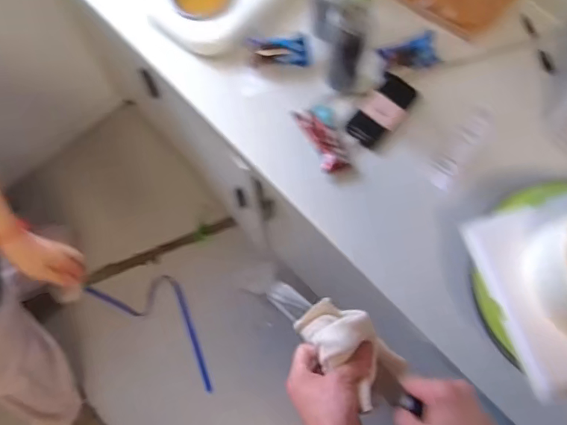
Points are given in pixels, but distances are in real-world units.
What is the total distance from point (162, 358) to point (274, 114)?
98.6 cm

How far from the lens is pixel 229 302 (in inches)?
60.80

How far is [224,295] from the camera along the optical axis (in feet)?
5.100

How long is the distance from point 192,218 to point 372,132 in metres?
1.093

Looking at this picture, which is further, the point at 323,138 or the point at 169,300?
the point at 169,300

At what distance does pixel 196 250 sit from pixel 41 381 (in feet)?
2.000

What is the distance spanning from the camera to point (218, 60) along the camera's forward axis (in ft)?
2.935

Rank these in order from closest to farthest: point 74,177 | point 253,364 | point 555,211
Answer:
point 555,211 < point 253,364 < point 74,177

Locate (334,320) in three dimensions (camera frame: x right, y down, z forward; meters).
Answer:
(0.057, 0.121, 0.539)

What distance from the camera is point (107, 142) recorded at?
173.0cm

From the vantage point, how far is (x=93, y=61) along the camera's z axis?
1.625 meters

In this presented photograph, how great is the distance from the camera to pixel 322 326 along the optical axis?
55.1 cm

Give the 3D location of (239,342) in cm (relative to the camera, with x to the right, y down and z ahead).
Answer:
(-13.7, 40.8, 150.1)

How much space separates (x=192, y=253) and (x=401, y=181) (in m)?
0.960

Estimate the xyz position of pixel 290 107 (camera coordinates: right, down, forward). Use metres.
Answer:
(0.013, -0.191, 0.874)

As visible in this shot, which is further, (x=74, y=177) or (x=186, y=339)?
(x=74, y=177)

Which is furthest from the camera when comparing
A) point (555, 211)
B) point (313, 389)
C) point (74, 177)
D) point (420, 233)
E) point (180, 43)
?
point (74, 177)

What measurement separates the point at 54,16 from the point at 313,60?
1.093m

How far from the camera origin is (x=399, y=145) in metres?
0.857

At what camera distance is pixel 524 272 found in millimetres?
629

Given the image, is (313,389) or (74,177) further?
(74,177)

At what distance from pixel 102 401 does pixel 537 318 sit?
4.374 feet

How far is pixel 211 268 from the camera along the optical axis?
5.219ft
